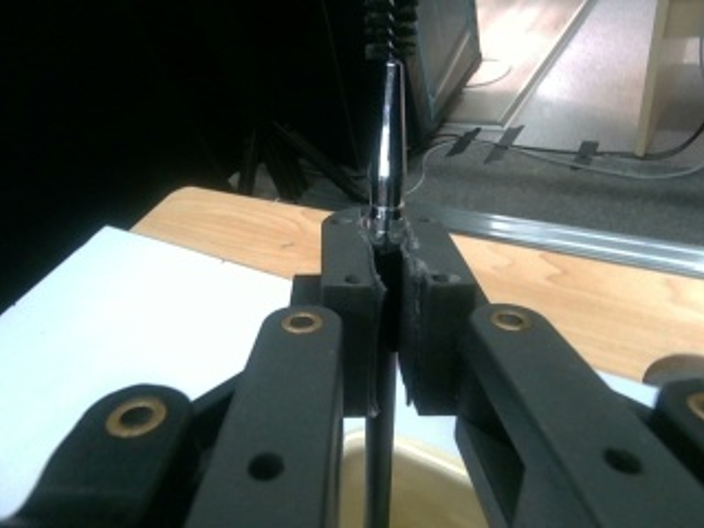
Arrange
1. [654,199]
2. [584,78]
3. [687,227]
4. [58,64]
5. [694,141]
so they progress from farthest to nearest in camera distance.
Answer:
[584,78] > [694,141] > [654,199] > [687,227] > [58,64]

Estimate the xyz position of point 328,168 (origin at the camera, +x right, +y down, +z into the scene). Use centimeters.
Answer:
(-7.2, -29.8, 149.0)

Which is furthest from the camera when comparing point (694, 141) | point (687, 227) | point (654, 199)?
point (694, 141)

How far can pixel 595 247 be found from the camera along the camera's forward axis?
1.184 meters

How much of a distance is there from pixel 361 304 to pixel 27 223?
0.951 m

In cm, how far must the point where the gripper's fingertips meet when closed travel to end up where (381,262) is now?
1.1

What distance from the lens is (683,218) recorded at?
1.180m

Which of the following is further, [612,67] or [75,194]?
[612,67]

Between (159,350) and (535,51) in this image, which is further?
(535,51)

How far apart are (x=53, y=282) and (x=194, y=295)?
184 mm

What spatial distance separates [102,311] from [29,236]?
55.9cm

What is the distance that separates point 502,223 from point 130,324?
3.709 ft

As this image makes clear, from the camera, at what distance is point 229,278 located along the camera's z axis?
0.408 metres

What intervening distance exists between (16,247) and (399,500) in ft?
2.952

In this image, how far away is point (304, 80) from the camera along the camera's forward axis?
4.299 ft

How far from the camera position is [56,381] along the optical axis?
37.6 cm

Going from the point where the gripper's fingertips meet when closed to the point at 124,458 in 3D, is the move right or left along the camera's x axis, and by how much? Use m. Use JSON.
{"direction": "left", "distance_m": 0.033}

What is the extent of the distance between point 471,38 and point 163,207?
1801mm

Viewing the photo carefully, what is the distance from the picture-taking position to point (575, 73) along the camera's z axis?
1.793 metres

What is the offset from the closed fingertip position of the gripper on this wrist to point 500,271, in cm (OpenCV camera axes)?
(10.4, -0.3, 24.6)

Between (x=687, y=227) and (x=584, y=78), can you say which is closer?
(x=687, y=227)

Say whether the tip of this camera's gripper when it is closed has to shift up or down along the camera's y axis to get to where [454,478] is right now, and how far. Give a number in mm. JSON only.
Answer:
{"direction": "down", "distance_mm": 56}

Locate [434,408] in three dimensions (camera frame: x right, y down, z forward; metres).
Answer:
(0.016, 0.027, 0.090)

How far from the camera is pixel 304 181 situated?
1.603m

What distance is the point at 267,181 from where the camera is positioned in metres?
1.558

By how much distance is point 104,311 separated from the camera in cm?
42.1

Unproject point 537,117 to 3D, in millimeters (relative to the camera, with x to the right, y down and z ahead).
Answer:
(640, -504, 1655)
